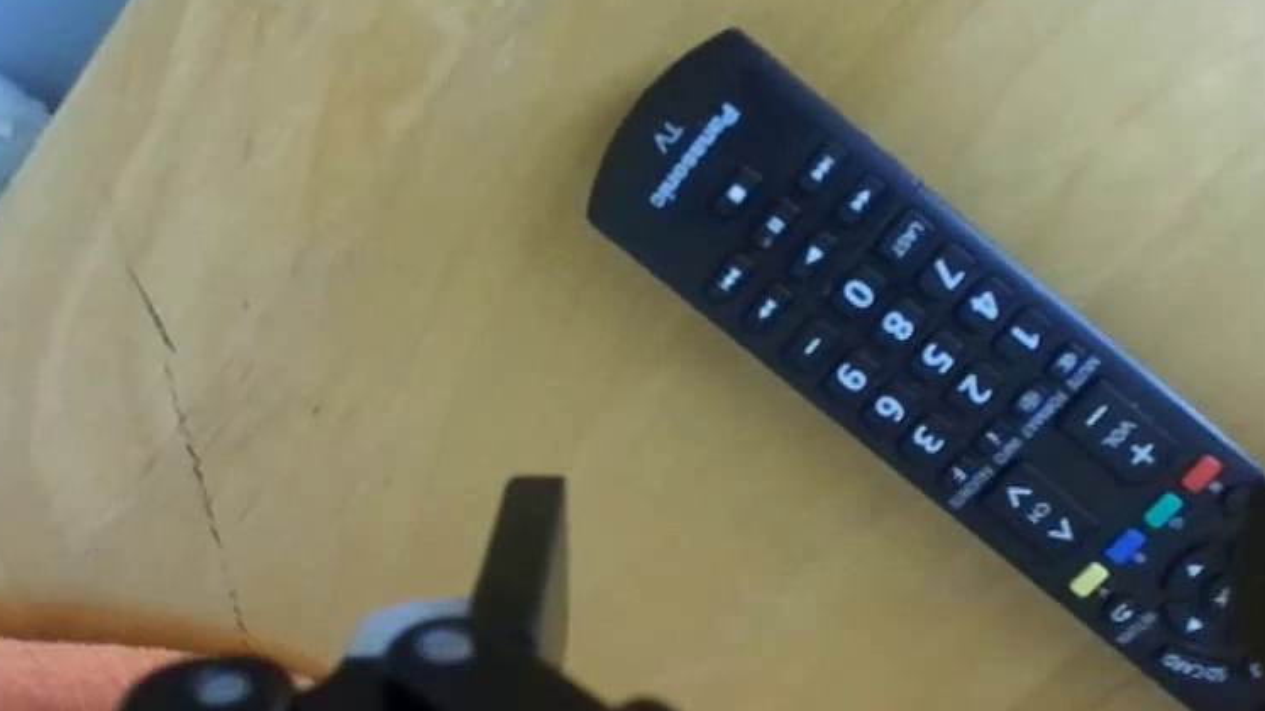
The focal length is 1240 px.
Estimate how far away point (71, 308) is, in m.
0.31
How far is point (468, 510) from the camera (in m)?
0.32
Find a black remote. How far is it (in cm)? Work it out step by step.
Position in the image: (756, 198)
Opposite edges: (935, 501), (1085, 322)
Size in the image = √((1085 − 935)² + (501 − 322)²) = 234 px
Physical size ≈ 5.0 cm
Distance from the camera = focal length × physical size / size in the image = 1240 × 5.0 / 234 = 26.5 cm
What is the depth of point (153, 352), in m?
0.31
